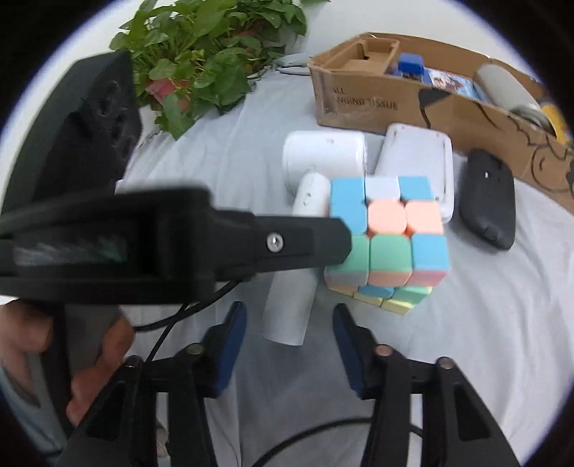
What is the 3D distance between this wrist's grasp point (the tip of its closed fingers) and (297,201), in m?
0.069

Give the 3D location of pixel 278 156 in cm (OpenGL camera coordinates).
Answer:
(-1.1, 10.5, -24.1)

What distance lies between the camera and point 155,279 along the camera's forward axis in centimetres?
4.0

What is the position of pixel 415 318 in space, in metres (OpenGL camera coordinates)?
(0.084, -0.047, -0.122)

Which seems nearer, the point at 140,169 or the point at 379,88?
the point at 379,88

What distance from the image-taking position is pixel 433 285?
91 mm

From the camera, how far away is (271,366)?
0.135 meters

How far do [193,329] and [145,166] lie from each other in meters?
0.377

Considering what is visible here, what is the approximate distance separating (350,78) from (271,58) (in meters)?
0.421

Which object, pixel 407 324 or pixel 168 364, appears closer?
pixel 168 364

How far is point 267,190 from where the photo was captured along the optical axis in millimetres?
217

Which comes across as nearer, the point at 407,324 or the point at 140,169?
the point at 407,324

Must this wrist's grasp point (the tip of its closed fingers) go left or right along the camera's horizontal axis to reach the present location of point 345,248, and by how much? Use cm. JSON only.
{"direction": "right", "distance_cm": 2.3}

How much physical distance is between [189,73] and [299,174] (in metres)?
0.341

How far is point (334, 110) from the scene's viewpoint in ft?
0.695

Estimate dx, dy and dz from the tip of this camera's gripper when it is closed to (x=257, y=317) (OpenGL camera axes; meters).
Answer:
(-0.023, -0.015, -0.027)

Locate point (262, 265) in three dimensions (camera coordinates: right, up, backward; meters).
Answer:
(-0.008, -0.006, -0.068)

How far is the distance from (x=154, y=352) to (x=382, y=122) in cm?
32.6

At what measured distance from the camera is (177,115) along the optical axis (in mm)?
301

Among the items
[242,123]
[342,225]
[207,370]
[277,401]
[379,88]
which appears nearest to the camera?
[207,370]

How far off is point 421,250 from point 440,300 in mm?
66

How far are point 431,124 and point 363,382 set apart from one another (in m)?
0.224

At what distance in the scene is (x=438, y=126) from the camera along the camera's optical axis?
0.155 meters

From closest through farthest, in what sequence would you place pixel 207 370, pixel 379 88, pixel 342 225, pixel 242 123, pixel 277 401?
pixel 207 370 → pixel 342 225 → pixel 277 401 → pixel 379 88 → pixel 242 123

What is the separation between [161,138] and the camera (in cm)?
41.8

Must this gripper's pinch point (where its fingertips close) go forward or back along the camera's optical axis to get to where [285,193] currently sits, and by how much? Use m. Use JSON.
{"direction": "forward", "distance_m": 0.078}

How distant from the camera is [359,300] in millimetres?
138
